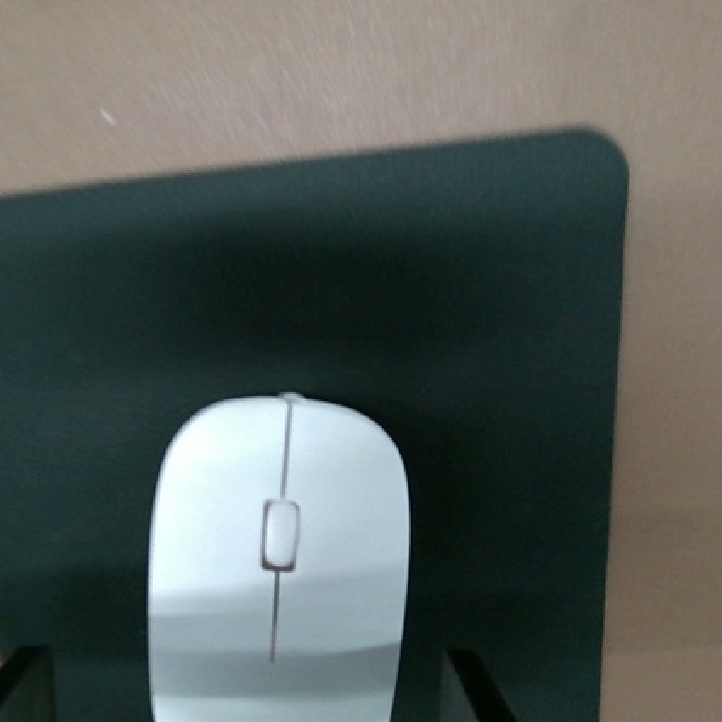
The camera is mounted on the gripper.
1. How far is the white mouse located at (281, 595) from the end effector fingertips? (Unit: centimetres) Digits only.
2.6
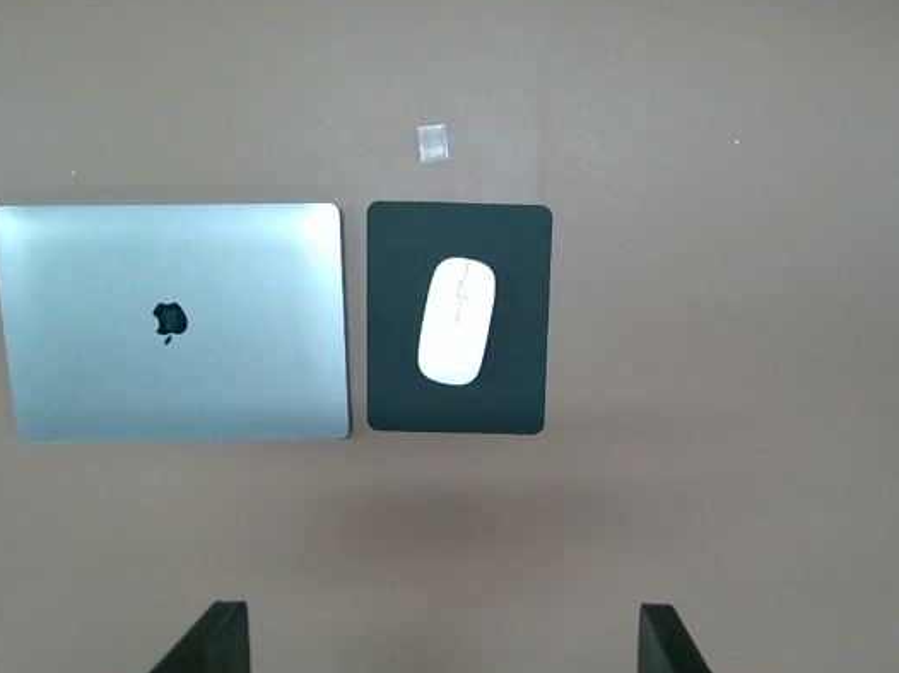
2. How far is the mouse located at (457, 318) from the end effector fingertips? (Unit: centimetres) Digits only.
43.9
